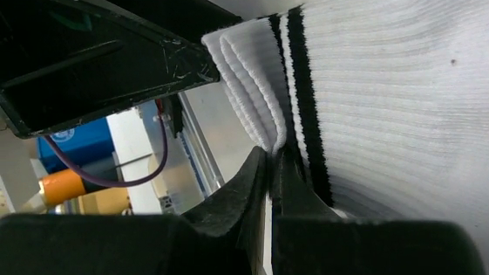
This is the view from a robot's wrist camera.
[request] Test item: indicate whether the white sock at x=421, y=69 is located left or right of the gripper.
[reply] right
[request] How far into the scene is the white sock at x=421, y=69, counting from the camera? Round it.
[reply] 8 cm
